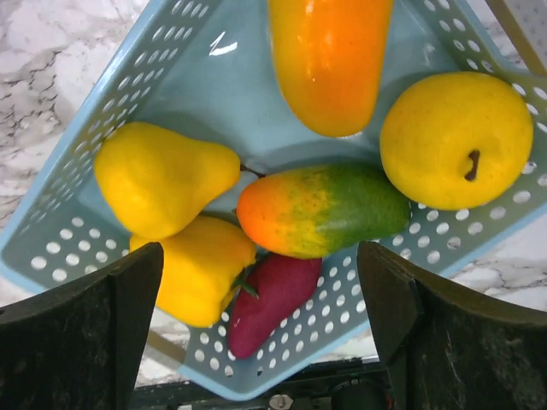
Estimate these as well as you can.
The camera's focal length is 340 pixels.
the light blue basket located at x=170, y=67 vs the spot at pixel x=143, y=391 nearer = the light blue basket located at x=170, y=67
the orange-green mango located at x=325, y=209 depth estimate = 21 cm
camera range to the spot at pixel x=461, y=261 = 20 cm
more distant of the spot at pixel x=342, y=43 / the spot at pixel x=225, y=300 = the spot at pixel x=225, y=300
